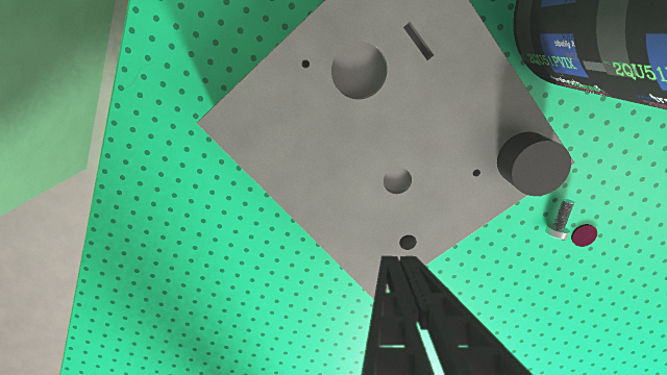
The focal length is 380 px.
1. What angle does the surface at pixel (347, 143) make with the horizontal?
approximately 0°
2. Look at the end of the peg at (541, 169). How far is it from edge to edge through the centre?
approximately 0.032 meters
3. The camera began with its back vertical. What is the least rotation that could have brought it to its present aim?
approximately 68°
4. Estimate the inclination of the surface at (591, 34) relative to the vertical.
approximately 0°
